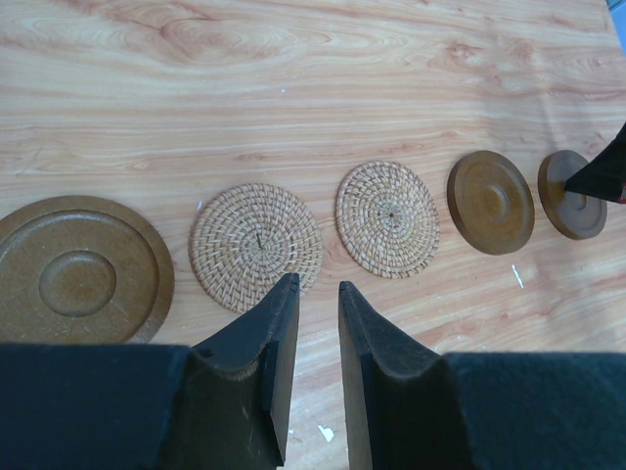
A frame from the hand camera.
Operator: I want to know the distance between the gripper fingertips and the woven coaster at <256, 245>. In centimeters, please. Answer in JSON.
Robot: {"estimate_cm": 14.2}
